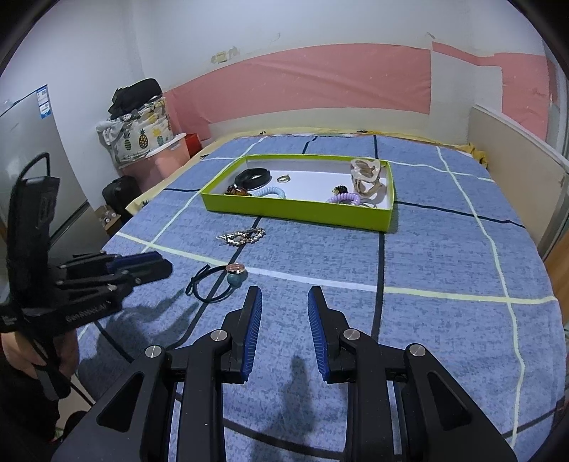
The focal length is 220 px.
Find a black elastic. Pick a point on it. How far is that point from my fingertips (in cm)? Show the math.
Where the fingertips would meet: at (285, 299), depth ≈ 12.9 cm
Black elastic: at (251, 180), depth ≈ 35.6 cm
Ahead = object depth - fingertip depth = 35.6 - 12.9 = 22.7 cm
Right of the fingertips ≈ -5.4 cm
Down from the fingertips ≈ -13.4 cm
Total distance = sqrt(ahead^2 + right^2 + down^2) = sqrt(22.7^2 + (-5.4)^2 + (-13.4)^2) = 26.9 cm
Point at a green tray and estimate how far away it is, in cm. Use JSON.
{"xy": [323, 169], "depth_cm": 37.6}
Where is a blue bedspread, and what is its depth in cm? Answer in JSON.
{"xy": [467, 288], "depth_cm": 16.6}
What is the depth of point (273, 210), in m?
0.29
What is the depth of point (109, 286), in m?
0.12
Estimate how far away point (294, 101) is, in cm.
131.8
